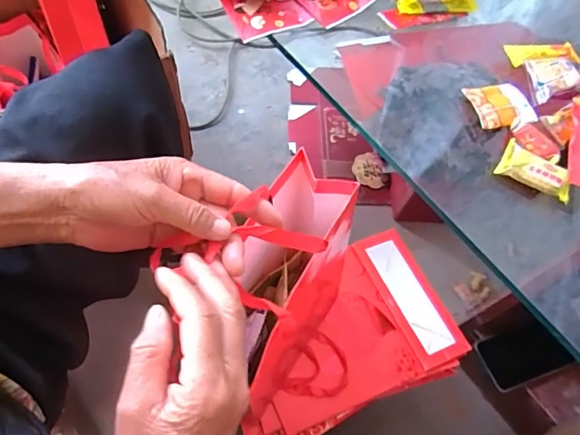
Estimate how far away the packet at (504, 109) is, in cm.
44.5
